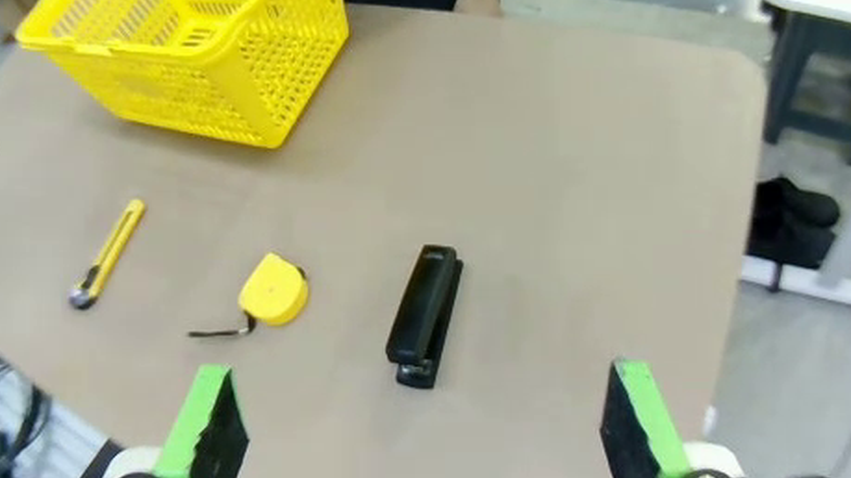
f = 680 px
the black stapler depth value ... 53.0 cm
the basket depth value ... 91.0 cm
the black stapler span ... 11.8 cm
object width the black stapler ... 4.2 cm
